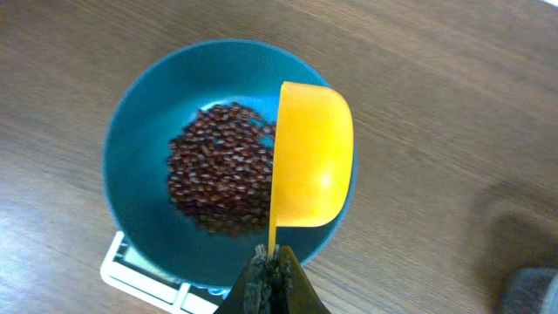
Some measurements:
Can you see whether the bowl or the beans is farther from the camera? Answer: beans
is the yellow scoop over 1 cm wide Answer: Yes
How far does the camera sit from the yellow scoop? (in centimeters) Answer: 9.6
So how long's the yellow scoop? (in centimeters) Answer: 5.3
